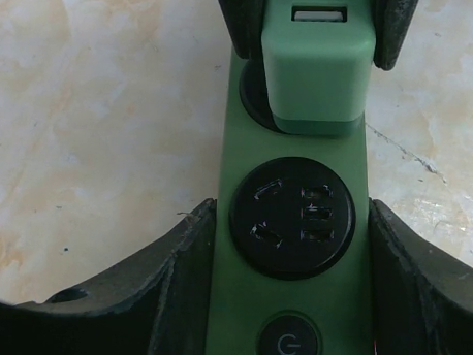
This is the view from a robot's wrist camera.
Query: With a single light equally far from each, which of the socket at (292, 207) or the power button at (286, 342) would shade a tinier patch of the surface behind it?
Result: the power button
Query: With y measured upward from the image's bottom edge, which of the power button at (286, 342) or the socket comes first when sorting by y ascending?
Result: the power button
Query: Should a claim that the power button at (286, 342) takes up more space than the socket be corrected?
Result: yes
